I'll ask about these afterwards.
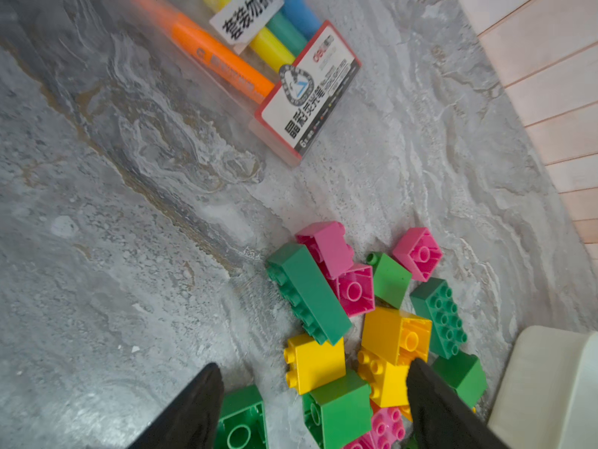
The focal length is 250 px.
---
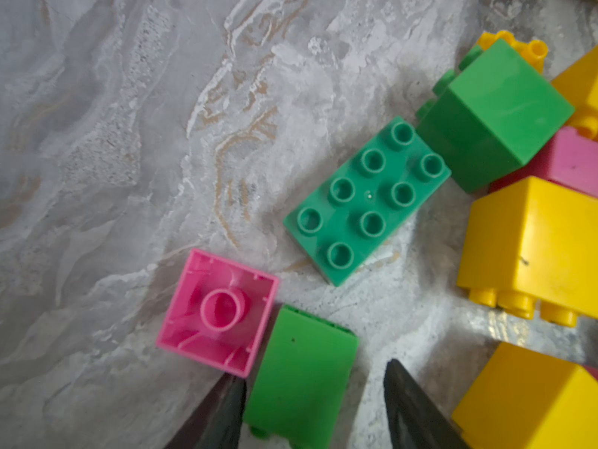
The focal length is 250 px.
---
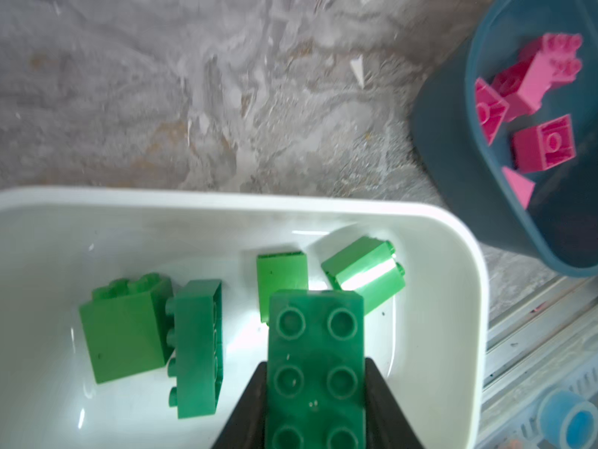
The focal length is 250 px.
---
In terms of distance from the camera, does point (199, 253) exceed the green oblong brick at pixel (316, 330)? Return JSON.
{"result": true}

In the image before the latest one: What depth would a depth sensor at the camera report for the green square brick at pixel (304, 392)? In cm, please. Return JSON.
{"result_cm": 8.4}

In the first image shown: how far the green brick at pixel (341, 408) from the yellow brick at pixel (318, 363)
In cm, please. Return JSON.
{"result_cm": 3.0}

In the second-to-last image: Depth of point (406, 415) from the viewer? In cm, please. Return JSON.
{"result_cm": 6.9}

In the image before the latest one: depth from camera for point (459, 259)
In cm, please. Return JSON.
{"result_cm": 10.9}

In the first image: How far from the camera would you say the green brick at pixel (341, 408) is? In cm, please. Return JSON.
{"result_cm": 16.4}

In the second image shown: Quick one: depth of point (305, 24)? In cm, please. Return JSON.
{"result_cm": 13.2}

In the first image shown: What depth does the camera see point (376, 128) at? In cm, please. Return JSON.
{"result_cm": 21.9}

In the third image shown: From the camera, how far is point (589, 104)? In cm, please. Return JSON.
{"result_cm": 21.3}

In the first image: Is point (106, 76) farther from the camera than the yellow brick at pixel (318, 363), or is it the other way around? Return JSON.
{"result": "yellow brick at pixel (318, 363)"}

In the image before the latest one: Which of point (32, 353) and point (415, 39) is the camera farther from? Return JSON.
{"result": "point (415, 39)"}

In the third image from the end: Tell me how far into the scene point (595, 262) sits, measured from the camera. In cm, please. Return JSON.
{"result_cm": 45.8}

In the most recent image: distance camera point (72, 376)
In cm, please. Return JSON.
{"result_cm": 14.8}

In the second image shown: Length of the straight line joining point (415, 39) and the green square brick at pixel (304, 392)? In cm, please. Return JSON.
{"result_cm": 16.2}

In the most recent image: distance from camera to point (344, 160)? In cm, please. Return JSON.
{"result_cm": 18.0}

